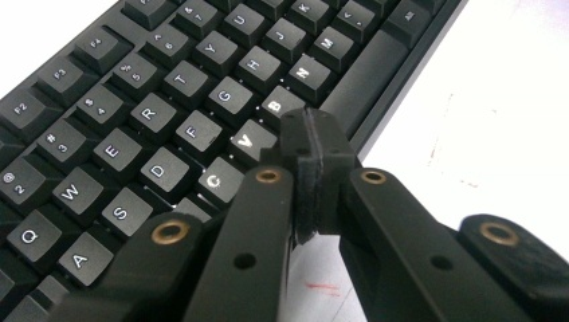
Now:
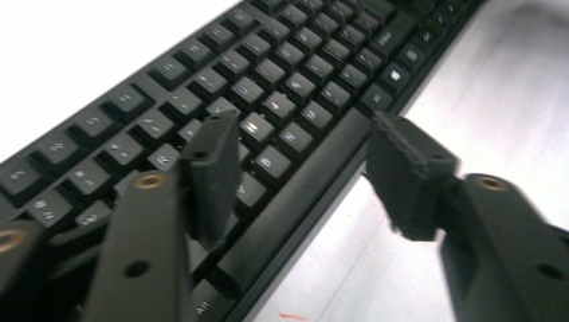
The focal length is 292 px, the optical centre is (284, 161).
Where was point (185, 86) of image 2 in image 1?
[168, 22]
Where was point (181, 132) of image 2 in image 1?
[169, 78]
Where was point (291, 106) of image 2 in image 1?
[301, 35]
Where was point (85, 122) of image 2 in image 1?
[53, 76]
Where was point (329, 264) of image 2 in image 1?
hidden
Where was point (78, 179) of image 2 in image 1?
[50, 144]
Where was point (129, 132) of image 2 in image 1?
[105, 83]
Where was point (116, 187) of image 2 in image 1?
[96, 150]
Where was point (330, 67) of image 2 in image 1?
out of view
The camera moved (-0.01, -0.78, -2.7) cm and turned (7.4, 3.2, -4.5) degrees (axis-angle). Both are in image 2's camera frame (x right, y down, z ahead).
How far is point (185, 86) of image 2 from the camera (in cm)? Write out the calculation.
Match in image 1: (168, 22)
Lens distortion: small
Without the rotation = (168, 22) rotated by (-7.4, -3.2, 4.5) degrees = (165, 54)
Parallax in y = 54 - 86 = -32 px
Pixels from centre = 54 - 161 = -107 px
Depth = (focal length * move down - pixels from centre * move ahead) / parallax = (292 * (-0.78) - (-107) * (-2.7)) / (-32) = (-227.76 - 288.9) / (-32) = -516.66 / (-32) = 16.1 cm
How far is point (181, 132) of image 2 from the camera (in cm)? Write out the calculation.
Match in image 1: (169, 78)
Lens distortion: small
Without the rotation = (169, 78) rotated by (-7.4, -3.2, 4.5) degrees = (159, 107)
Parallax in y = 107 - 132 = -25 px
Pixels from centre = 107 - 161 = -54 px
Depth = (focal length * move down - pixels from centre * move ahead) / parallax = (292 * (-0.78) - (-54) * (-2.7)) / (-25) = (-227.76 - 145.8) / (-25) = -373.56 / (-25) = 14.9 cm
